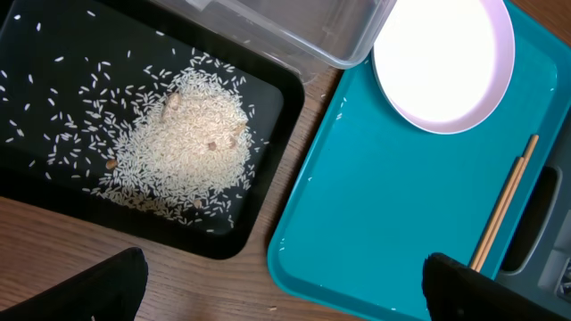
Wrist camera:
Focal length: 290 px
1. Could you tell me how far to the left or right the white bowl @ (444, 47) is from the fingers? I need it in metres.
right by 0.189
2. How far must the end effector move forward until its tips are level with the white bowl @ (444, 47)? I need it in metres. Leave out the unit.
0.298
